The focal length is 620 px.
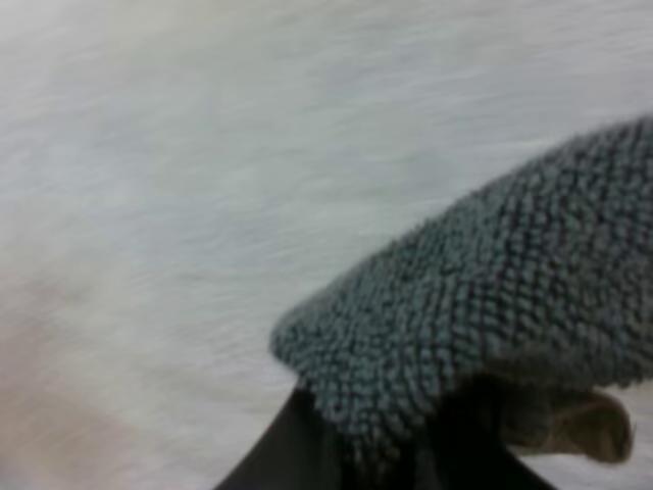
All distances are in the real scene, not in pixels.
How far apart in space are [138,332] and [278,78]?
190 mm

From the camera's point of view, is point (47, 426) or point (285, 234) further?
point (47, 426)

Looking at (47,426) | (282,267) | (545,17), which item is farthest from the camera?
(47,426)

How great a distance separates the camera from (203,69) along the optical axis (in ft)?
1.297

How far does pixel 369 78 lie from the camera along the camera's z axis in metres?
0.322

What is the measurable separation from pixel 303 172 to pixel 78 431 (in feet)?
0.849

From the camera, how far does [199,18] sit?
40.1 centimetres

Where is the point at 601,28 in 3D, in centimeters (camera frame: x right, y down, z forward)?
(11.0, -9.3, 25.8)

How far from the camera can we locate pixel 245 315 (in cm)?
36.2

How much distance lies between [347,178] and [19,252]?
319 millimetres

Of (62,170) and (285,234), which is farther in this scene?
(62,170)

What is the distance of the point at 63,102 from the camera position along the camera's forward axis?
484mm

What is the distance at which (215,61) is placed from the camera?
1.278 feet

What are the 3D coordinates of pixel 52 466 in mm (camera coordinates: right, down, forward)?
(-207, 156, 461)

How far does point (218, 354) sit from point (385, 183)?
147mm

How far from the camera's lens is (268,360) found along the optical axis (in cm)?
34.9

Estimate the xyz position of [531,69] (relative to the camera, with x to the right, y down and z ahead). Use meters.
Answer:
(0.086, -0.081, 0.274)

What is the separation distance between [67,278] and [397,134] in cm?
28.8

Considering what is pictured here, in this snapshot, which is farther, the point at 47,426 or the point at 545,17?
the point at 47,426

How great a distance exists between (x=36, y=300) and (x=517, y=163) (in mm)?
387

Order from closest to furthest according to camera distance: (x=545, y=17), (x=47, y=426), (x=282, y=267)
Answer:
(x=545, y=17), (x=282, y=267), (x=47, y=426)

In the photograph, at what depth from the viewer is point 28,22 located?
1.718 feet

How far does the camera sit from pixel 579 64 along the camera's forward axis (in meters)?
0.263
